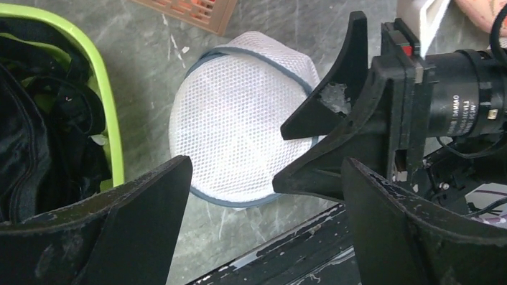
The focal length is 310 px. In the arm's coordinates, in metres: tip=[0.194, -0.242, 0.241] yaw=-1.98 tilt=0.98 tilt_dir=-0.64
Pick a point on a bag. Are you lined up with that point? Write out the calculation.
Bag: pixel (41, 164)
Going straight down, the gripper lands at: (217, 151)
Error right in the picture ≈ -0.149 m
Error up in the picture ≈ -0.012 m
Picture right, in the arm's axes = (cos(yaw), sin(yaw)) = (cos(-1.98), sin(-1.98)) = (-0.398, -0.917)
Picture up, in the arm's axes = (-sin(yaw), cos(yaw)) = (0.917, -0.398)
Move = error right × picture right + error up × picture up = -0.149 × (-0.398, -0.917) + (-0.012) × (0.917, -0.398) = (0.048, 0.141) m
New position = tip + move = (0.194, -0.242) + (0.048, 0.141) = (0.242, -0.101) m
Length of the move = √(0.048² + 0.141²) = 0.149 m
Lined up (within 0.02 m)? 0.149 ≥ 0.02, so no
